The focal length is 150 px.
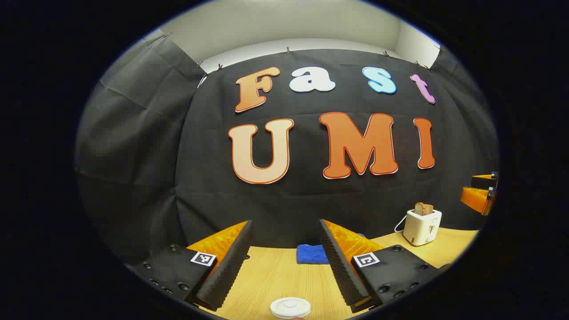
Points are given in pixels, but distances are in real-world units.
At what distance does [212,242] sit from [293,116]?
2.054ft

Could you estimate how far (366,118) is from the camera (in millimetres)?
559

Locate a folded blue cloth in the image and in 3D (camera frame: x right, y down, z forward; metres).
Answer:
[312, 254], at (0.117, 0.448, 0.491)

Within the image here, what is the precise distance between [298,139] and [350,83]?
0.46 m

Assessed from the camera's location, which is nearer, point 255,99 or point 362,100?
point 362,100

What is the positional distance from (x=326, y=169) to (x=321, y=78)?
1.780 feet

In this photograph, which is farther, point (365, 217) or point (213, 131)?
point (213, 131)

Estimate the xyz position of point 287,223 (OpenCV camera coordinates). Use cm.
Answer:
(1.0, 32.0, 60.7)

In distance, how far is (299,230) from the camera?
60.1 cm

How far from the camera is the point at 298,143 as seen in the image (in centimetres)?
61.3

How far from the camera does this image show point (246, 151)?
649mm

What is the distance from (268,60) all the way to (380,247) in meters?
1.06

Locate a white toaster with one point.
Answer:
(422, 226)

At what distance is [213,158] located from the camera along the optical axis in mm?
659

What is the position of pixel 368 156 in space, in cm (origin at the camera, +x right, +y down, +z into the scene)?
(36.2, -3.2, 54.1)

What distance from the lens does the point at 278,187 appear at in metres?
0.62

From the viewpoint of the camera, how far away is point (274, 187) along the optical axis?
2.031 ft

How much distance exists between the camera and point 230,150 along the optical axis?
664 mm
